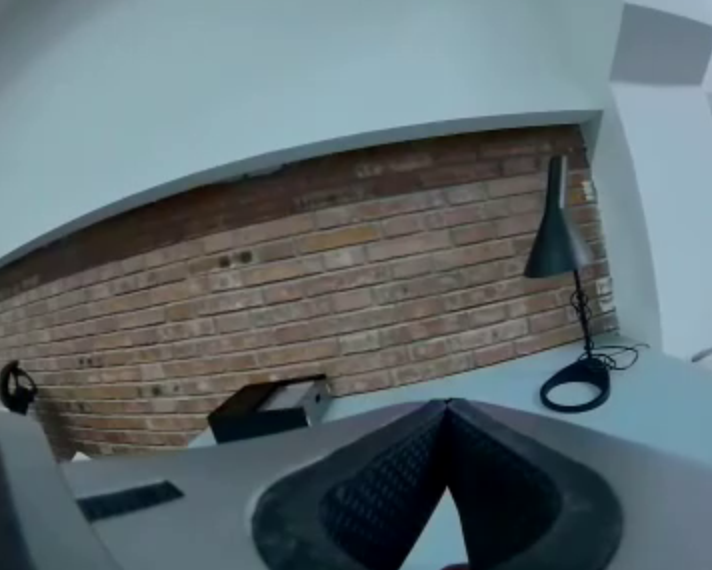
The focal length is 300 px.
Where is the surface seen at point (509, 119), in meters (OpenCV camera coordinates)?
(0.373, -0.430, 0.634)

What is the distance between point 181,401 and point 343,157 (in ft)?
3.046

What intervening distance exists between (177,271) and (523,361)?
3.509 feet

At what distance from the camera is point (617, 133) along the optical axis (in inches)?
20.90

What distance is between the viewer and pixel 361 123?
0.678 meters

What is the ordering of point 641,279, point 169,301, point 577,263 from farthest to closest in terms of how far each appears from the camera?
point 169,301 → point 641,279 → point 577,263

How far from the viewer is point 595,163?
661mm

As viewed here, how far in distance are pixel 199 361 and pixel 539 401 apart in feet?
3.139

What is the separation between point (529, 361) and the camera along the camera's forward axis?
74.3cm

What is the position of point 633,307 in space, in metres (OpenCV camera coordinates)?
(0.766, 0.084, 0.623)

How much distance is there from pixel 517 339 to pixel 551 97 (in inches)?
27.21

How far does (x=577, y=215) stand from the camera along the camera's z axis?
2.348 feet

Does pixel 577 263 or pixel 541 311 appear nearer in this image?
pixel 577 263

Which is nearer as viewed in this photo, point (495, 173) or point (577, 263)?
point (577, 263)

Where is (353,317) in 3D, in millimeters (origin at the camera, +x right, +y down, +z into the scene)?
(-10, 88, 855)

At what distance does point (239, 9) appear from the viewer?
0.716 meters

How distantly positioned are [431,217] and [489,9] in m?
0.638

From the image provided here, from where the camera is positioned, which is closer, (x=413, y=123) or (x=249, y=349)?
(x=413, y=123)

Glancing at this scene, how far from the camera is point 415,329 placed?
82.7 cm

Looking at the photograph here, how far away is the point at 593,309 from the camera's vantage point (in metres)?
0.728

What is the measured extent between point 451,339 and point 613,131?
742mm

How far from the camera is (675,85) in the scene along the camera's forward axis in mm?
438

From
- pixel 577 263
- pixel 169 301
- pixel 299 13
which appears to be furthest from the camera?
pixel 169 301
